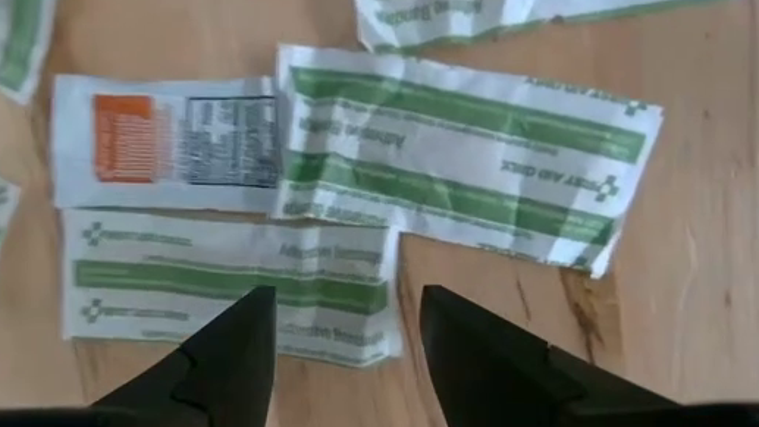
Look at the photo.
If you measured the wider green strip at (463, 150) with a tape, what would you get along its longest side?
About 8.1 centimetres.

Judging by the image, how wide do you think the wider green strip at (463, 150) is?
About 3.9 centimetres.

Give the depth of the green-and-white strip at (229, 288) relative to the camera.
About 11.7 centimetres.

